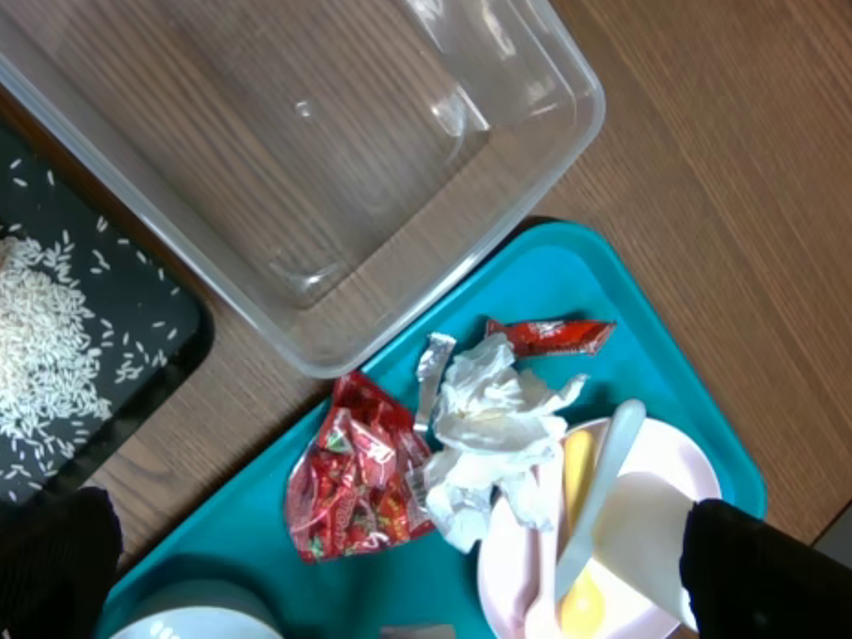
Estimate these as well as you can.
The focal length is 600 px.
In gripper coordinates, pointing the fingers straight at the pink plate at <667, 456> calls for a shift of 18 centimeters to the right and 20 centimeters down.
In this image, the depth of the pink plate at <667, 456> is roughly 41 centimeters.
